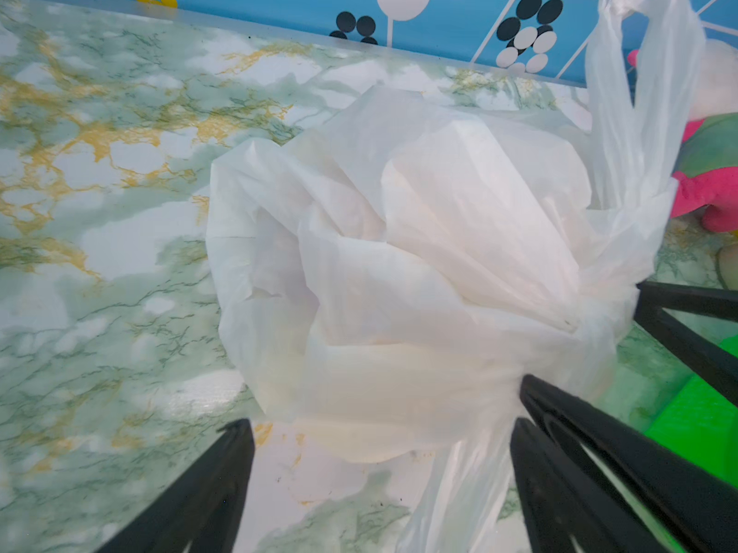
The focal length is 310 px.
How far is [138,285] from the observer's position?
22.0cm

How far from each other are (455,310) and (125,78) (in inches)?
12.39

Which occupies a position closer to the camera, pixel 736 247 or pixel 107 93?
pixel 107 93

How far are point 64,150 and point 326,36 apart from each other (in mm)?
248

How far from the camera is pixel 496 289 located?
0.113 metres

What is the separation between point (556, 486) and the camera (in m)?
0.073

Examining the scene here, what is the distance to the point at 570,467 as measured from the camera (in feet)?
0.239

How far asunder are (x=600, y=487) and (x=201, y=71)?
1.139ft

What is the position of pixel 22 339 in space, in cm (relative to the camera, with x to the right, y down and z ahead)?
(-21.3, 3.6, 20.3)

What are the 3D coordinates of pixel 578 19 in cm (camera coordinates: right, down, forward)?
(22.4, -25.8, 30.7)

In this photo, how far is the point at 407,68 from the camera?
0.998 ft

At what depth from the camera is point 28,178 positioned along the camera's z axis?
223 mm

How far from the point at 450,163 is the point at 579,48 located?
0.371 metres

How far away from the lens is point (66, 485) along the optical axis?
0.631 feet

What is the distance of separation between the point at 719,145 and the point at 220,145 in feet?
1.478

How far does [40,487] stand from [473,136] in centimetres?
28.6

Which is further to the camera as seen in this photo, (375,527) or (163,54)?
(163,54)

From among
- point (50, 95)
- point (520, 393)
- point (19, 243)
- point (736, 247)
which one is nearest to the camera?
point (520, 393)

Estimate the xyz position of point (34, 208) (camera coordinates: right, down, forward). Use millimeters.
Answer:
(-229, -44, 219)

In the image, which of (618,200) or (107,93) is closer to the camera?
(618,200)

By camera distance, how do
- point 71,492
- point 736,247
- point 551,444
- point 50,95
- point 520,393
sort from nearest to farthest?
1. point 551,444
2. point 520,393
3. point 71,492
4. point 50,95
5. point 736,247

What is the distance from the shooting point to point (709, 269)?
315 mm

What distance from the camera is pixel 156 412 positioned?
0.207 metres
